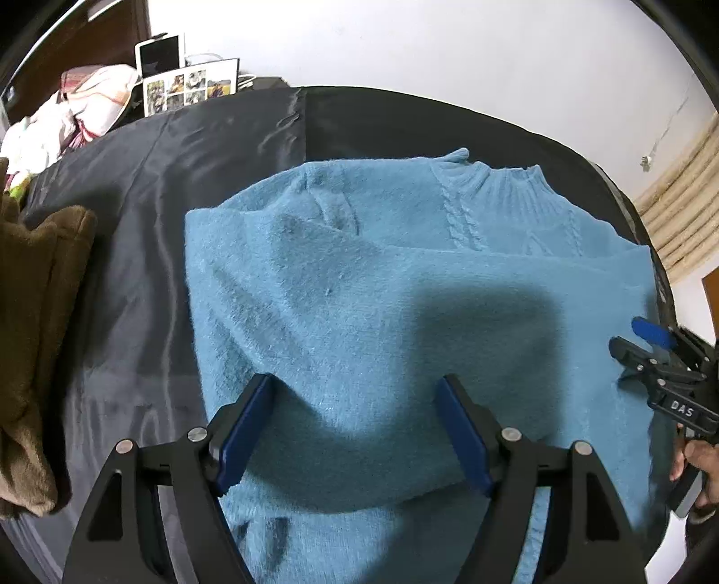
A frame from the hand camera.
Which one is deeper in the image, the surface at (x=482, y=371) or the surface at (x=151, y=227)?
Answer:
The surface at (x=151, y=227).
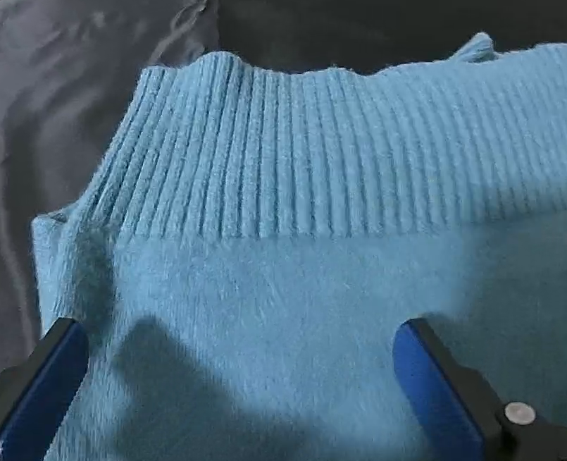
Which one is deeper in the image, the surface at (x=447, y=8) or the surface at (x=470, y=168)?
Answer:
The surface at (x=447, y=8).
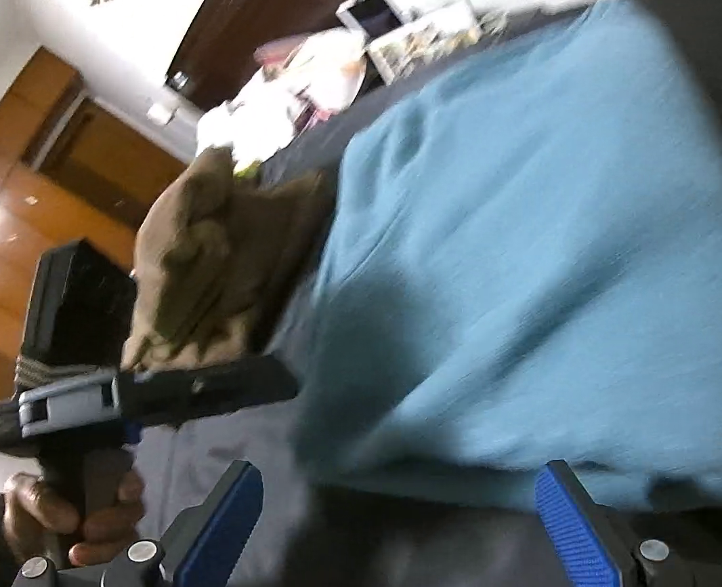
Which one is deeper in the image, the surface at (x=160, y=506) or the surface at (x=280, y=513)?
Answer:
The surface at (x=160, y=506).
